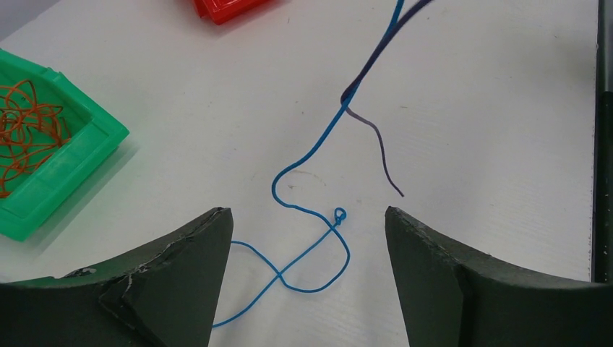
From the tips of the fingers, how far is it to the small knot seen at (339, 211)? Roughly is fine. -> 118 mm.
